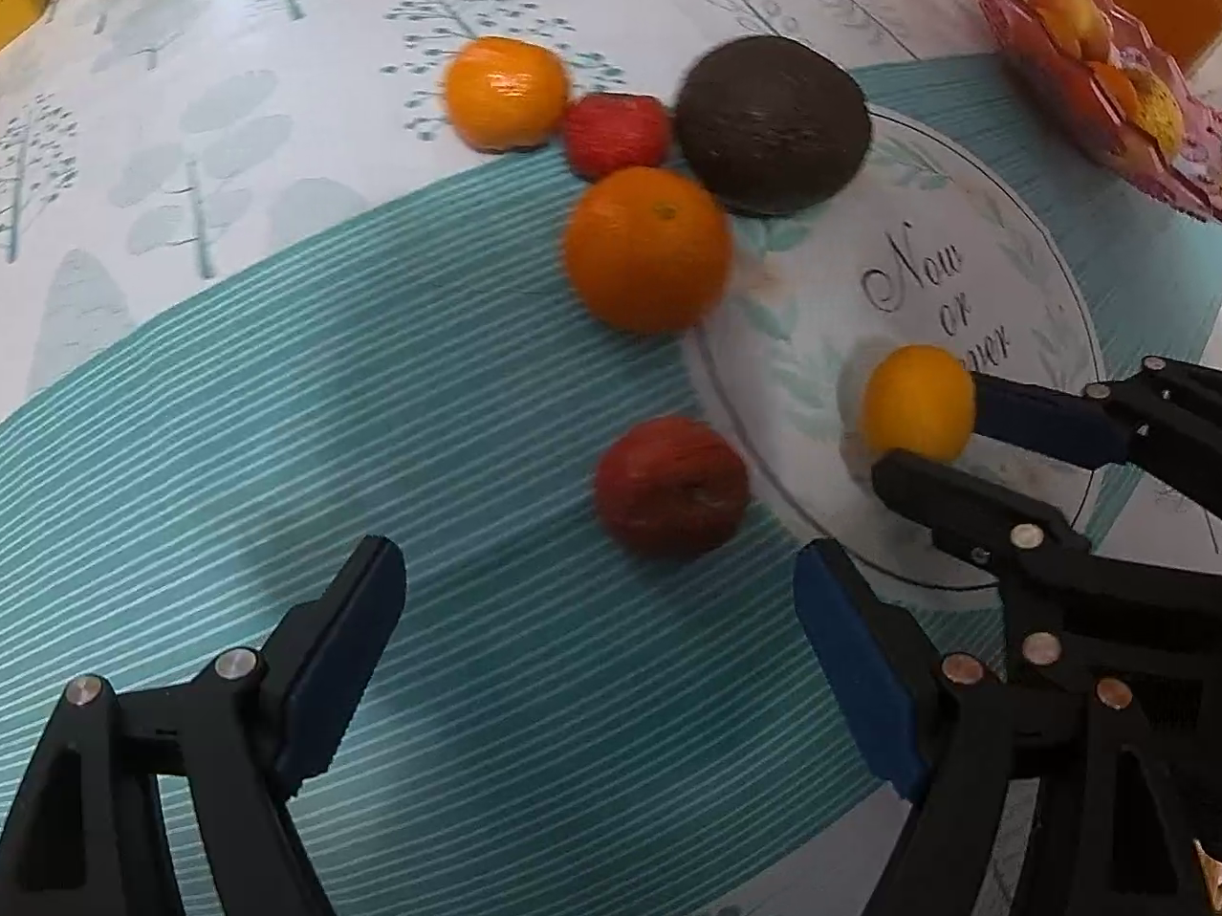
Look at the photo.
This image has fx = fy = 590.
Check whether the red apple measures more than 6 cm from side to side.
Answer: no
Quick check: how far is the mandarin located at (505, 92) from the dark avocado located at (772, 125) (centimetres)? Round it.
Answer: 8 cm
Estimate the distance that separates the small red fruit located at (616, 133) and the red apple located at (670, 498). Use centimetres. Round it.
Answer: It comes to 10 cm.
